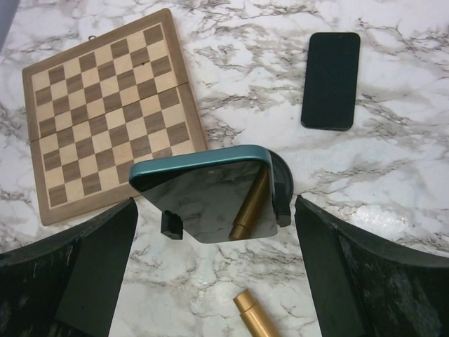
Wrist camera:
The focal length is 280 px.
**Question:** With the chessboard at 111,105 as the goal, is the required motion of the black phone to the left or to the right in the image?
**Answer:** left

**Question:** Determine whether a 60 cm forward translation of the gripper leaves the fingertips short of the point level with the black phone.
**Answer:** no

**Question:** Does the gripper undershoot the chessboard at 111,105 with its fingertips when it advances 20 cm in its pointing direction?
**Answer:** yes

